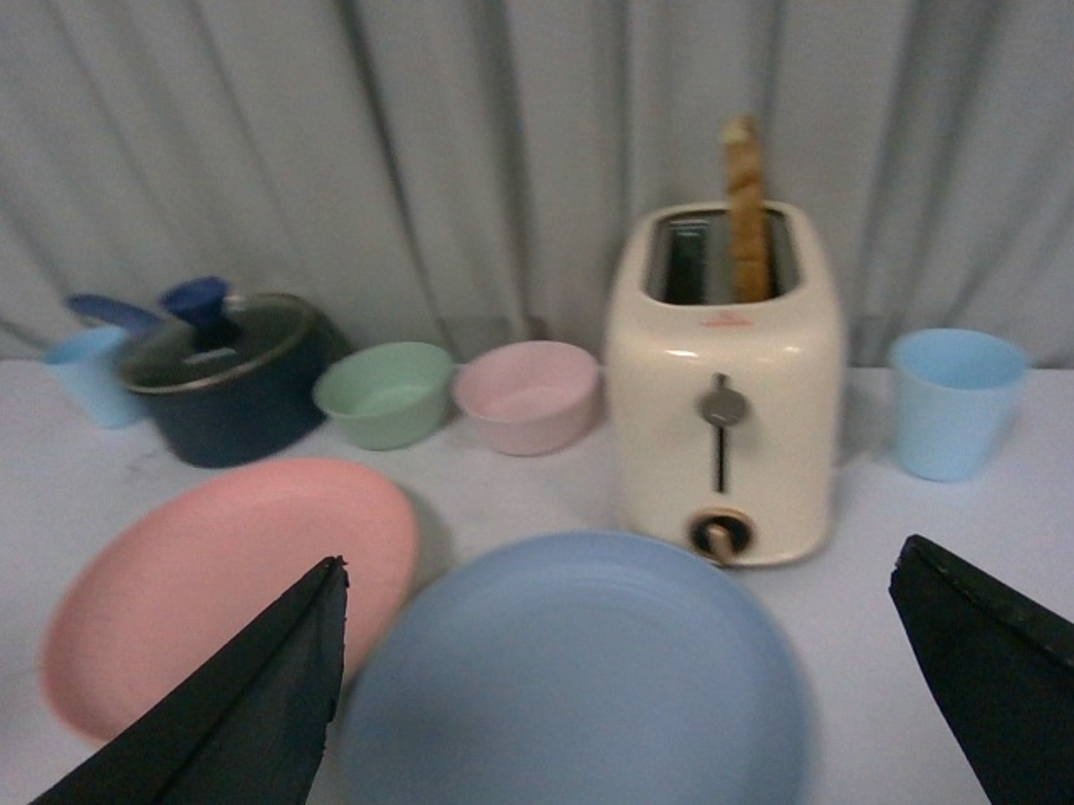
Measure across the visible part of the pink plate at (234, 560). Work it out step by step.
Actual size ≈ 22.8 cm
Edge pixels: (43, 640), (418, 538)
Size in the image = √((418 - 43)² + (640 - 538)²) = 389 px
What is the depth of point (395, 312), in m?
0.625
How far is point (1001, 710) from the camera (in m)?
0.077
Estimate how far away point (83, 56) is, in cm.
52.8
